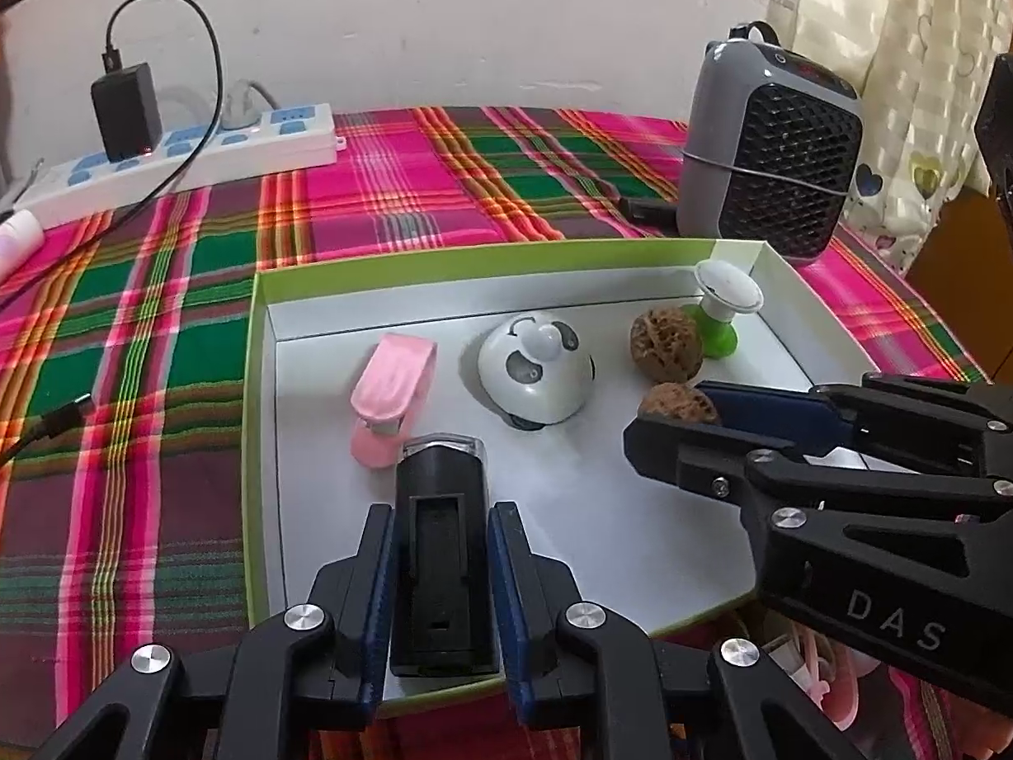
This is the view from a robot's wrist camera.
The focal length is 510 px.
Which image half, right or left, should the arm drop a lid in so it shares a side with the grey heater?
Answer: Right.
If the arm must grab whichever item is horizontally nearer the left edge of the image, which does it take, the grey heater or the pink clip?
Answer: The pink clip.
